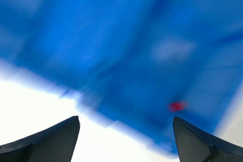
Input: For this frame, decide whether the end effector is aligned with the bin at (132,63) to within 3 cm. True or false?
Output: false
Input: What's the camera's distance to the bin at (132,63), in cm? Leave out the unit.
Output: 27.8
